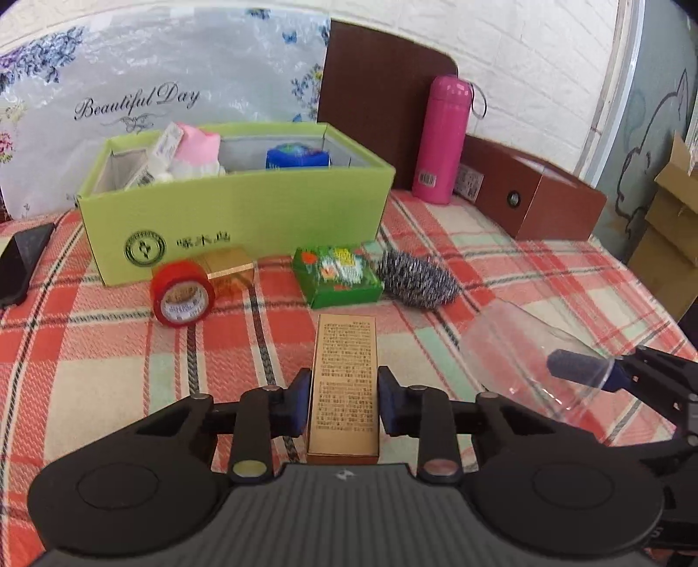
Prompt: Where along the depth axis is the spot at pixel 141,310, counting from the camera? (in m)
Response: 0.218 m

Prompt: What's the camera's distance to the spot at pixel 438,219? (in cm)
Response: 41.7 cm

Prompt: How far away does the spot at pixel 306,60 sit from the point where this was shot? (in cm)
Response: 32.7 cm

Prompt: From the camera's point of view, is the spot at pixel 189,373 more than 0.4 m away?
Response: No

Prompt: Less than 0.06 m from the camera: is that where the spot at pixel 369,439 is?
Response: No

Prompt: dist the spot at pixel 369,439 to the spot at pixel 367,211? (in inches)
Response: 9.3 in

